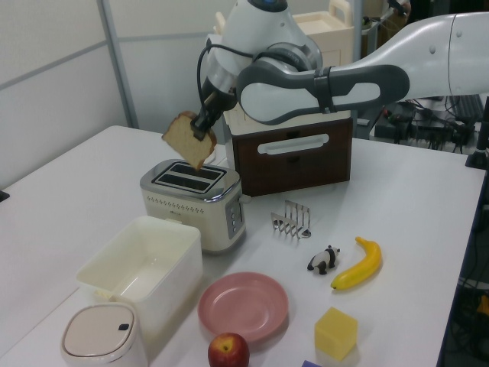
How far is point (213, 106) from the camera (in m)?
0.890
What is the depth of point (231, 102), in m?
0.883
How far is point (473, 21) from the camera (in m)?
0.603
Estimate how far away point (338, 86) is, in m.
0.657
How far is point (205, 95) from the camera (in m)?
0.887
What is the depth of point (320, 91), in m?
0.670
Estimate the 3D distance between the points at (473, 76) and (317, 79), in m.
0.203
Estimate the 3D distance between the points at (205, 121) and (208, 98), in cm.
8.0
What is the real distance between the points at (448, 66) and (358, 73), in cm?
11.5
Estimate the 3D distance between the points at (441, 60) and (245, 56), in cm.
30.8
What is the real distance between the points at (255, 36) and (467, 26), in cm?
30.7
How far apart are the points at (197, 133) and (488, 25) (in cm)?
57.7
